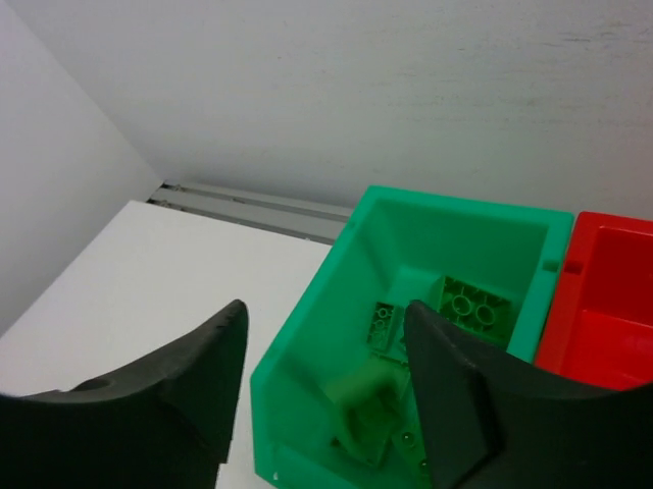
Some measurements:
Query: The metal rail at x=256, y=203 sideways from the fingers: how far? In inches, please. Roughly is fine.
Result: 3 in to the left
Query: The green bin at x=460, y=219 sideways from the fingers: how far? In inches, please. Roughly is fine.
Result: 3 in to the right
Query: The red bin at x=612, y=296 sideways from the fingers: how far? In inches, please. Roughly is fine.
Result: 6 in to the right
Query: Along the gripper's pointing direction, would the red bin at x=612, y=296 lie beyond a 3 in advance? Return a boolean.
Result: false
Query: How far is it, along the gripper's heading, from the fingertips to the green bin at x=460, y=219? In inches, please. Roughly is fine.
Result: 3 in
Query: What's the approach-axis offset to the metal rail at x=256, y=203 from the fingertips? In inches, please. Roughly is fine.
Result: 11 in
